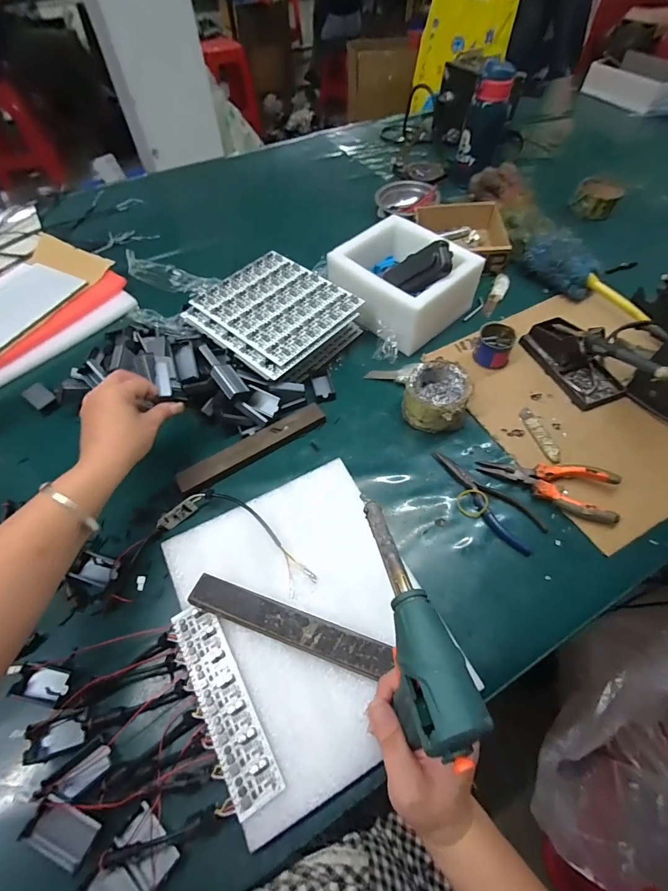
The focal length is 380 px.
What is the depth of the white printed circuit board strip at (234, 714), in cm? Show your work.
Edges: (191, 606), (261, 808)
Real span: about 19.5 cm
Apparent span = sqrt((261 - 191)^2 + (808 - 606)^2) = 214 px
Depth = focal length * real span / apparent span = 380 * 19.5 / 214 = 34.6 cm
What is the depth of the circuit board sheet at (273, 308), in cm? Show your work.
Edges: (183, 318), (363, 301)
Real span: about 27.4 cm
Apparent span = sqrt((363 - 183)^2 + (318 - 301)^2) = 181 px
Depth = focal length * real span / apparent span = 380 * 27.4 / 181 = 57.5 cm
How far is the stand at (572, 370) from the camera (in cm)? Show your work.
Edges: (538, 323), (609, 403)
Real span: about 15.3 cm
Apparent span = sqrt((609 - 538)^2 + (403 - 323)^2) = 107 px
Depth = focal length * real span / apparent span = 380 * 15.3 / 107 = 54.3 cm
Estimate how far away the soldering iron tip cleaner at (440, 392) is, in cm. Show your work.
Edges: (436, 359), (436, 433)
Real span: about 10.2 cm
Apparent span = 433 - 359 = 74 px
Depth = focal length * real span / apparent span = 380 * 10.2 / 74 = 52.4 cm
